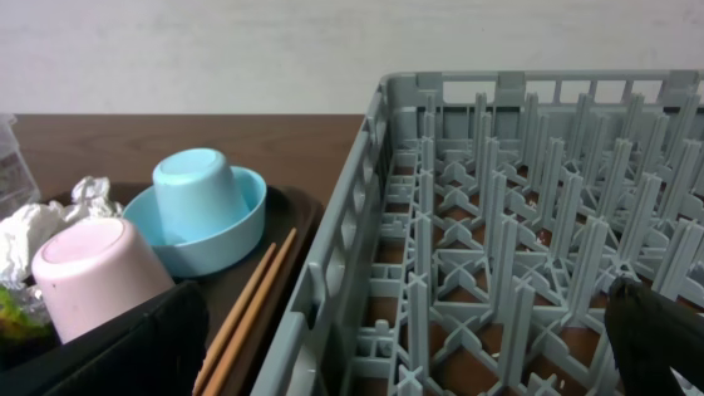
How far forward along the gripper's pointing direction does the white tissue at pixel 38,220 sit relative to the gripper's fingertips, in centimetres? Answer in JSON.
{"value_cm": 20.8}
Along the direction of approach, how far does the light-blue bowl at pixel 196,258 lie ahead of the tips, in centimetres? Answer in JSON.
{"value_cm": 19.4}
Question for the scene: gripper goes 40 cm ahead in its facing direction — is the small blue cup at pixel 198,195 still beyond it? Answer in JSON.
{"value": false}
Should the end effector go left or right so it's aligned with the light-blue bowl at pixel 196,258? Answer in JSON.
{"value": "left"}
